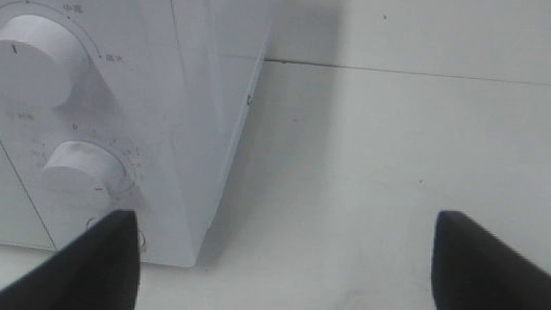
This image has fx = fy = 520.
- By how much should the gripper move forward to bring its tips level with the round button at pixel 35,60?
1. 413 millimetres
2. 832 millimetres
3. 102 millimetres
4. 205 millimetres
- 3. 102 millimetres
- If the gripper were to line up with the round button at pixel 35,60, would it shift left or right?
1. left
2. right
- 1. left
